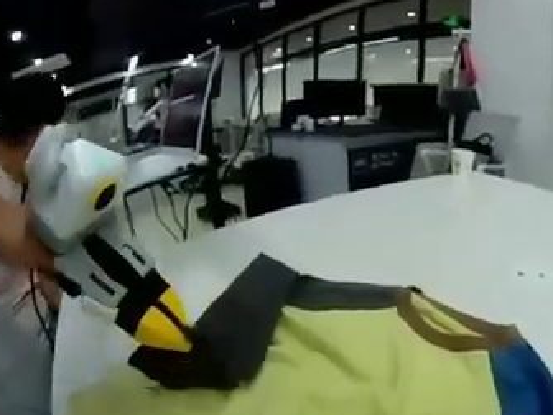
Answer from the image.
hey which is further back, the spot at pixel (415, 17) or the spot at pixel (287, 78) The spot at pixel (287, 78).
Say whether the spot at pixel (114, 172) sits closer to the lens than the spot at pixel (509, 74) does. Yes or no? Yes.
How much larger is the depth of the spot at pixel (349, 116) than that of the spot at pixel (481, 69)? 0.81 m.
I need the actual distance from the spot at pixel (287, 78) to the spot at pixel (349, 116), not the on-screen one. 3.23 m.
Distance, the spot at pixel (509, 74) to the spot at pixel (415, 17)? 1.90 m.
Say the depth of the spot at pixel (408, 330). 0.31 m.
